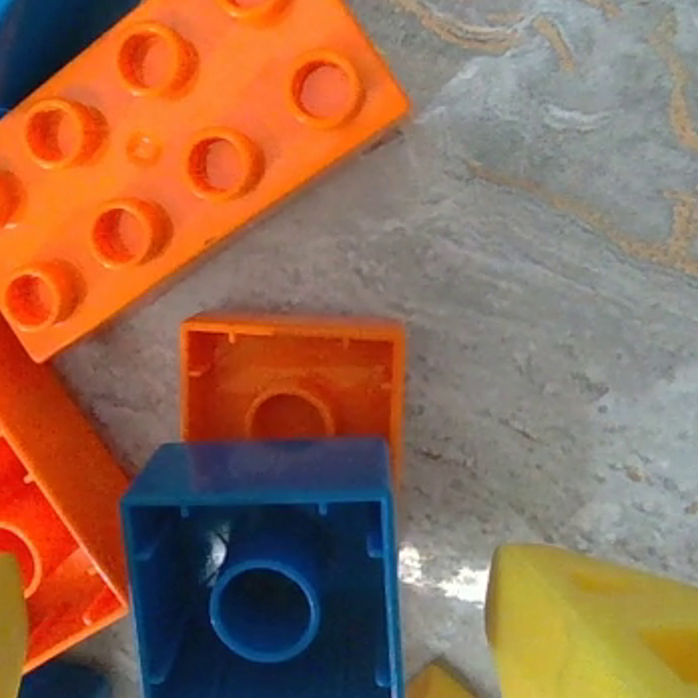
**Which side of the photo, top or bottom, should a crop start from so that the blue brick @ <259, 544> disappears before the orange brick @ <241, 79>?**
bottom

**Panning which way, left or right, would be sensible if you want the orange brick @ <241, 79> centred in the shot?**
left

**Sliding the camera sideways to centre the orange brick @ <241, 79>, which way should it move, left or right?**
left

